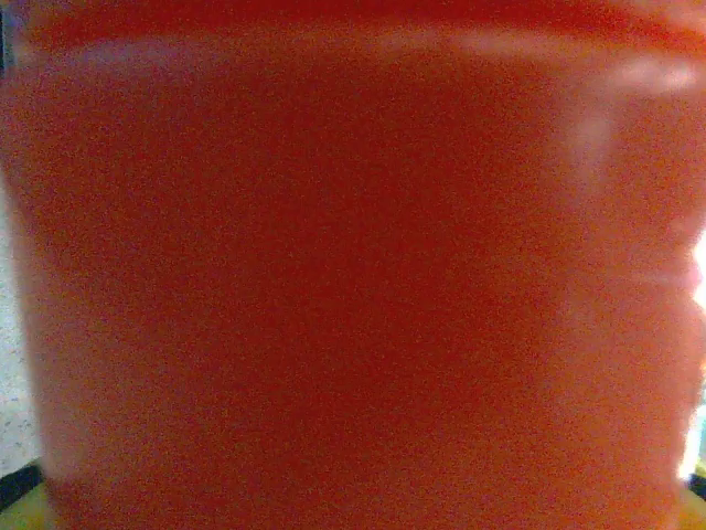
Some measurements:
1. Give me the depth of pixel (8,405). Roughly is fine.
About 11 inches.
